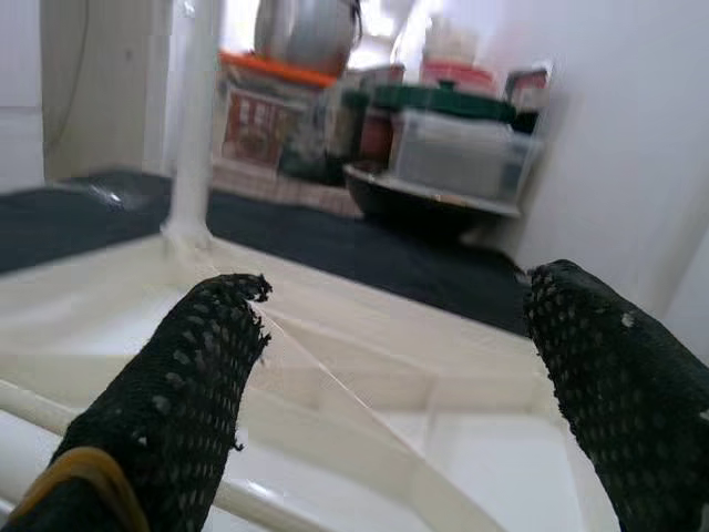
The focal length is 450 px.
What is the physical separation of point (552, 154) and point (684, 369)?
0.870 metres

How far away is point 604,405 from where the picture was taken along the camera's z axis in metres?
0.072

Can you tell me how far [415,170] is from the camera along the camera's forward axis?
0.921m

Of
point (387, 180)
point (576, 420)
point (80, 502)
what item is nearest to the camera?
point (80, 502)

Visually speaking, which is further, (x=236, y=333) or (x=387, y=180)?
(x=387, y=180)

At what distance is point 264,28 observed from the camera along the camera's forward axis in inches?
49.20

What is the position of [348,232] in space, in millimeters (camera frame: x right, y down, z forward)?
(-15, -44, 825)

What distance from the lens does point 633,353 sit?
68 millimetres

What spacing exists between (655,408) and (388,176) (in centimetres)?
90.6

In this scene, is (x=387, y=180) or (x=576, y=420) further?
(x=387, y=180)

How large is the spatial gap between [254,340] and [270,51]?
4.352ft

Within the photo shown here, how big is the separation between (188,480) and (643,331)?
7.2 cm

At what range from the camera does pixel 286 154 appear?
1.274 m

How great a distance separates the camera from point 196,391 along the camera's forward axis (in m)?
0.066

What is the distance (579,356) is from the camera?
79 millimetres

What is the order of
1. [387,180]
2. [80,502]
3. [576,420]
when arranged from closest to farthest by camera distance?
[80,502], [576,420], [387,180]

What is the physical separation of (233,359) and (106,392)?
0.073 feet

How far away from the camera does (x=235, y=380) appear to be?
0.081 m

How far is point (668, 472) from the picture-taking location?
61 millimetres

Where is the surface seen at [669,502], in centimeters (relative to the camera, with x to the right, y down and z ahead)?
(4.3, 3.4, 6.1)

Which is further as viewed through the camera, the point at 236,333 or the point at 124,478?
the point at 236,333

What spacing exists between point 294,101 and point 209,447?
1274mm

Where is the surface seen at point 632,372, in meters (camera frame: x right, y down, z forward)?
(0.042, 0.018, 0.067)
